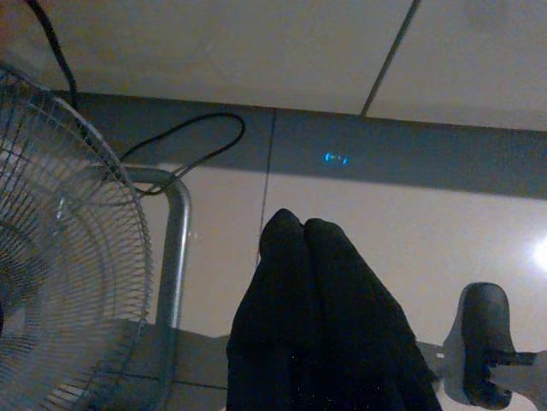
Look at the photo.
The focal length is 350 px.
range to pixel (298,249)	75 millimeters
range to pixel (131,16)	391 millimeters
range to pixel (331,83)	479 millimeters
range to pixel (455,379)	547 millimeters
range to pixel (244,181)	618 millimeters
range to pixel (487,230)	584 millimeters
